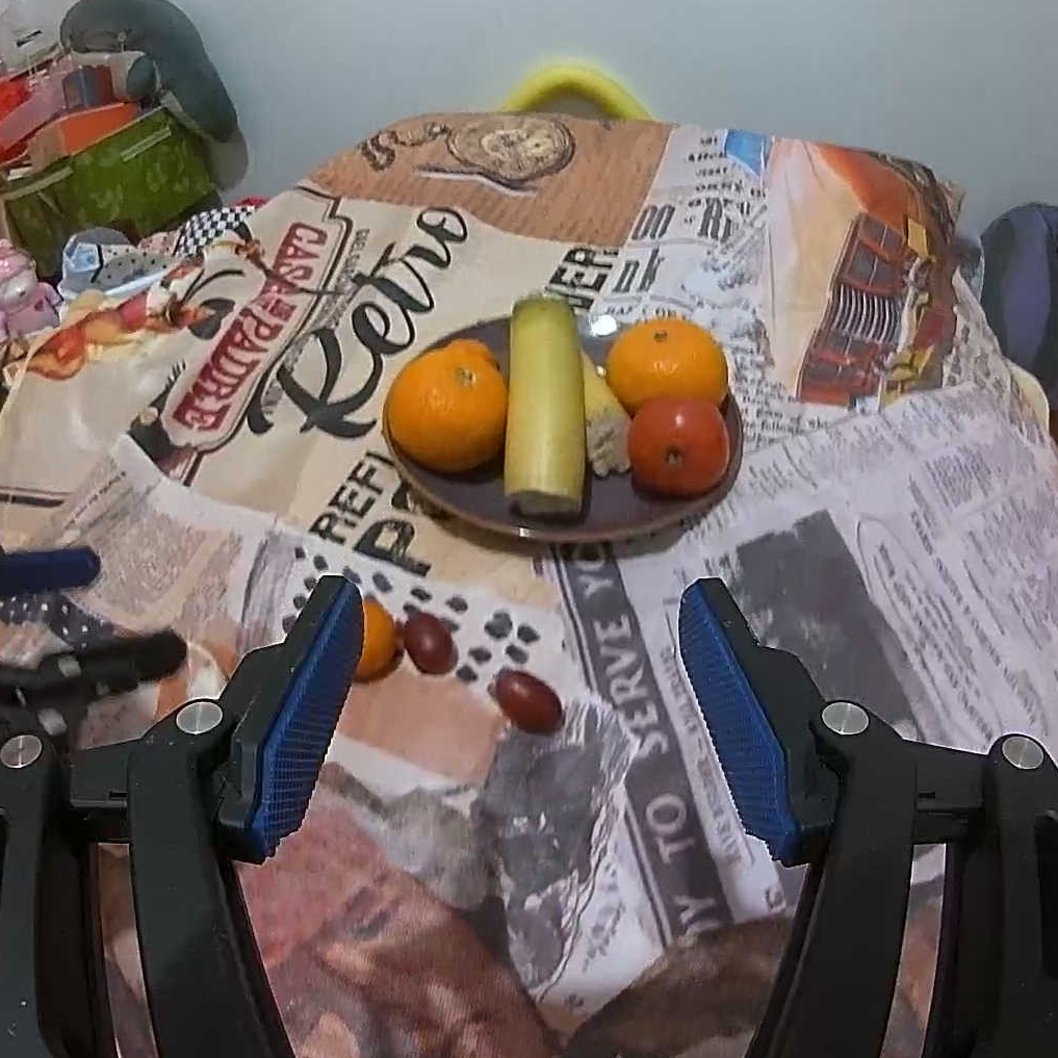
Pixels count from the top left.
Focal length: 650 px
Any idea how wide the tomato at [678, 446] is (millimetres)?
Roughly 49 mm.
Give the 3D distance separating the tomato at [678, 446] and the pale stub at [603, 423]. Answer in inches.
They're about 1.7 in apart.
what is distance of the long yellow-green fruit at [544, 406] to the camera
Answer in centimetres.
29.8 cm, roughly.
